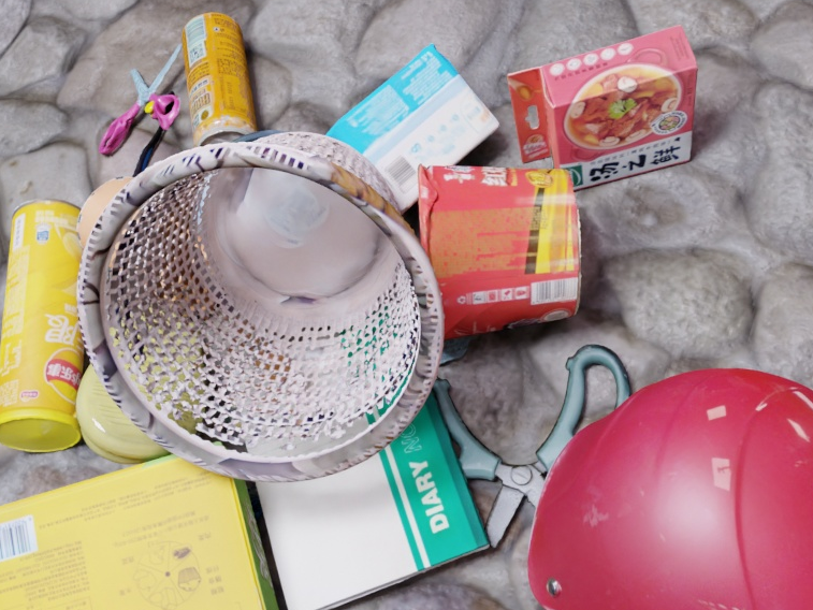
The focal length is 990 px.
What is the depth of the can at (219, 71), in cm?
90.3
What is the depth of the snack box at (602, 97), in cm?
74.7
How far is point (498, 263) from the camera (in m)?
0.667
